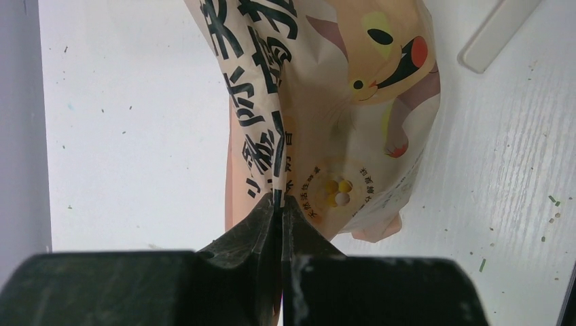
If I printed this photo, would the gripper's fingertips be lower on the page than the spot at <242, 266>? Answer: No.
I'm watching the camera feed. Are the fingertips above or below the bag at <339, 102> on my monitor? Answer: The fingertips appear below the bag at <339, 102> in the image.
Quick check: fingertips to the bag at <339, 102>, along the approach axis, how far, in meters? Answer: Something like 0.032 meters.
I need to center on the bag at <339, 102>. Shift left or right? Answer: It's right for the bag at <339, 102>.
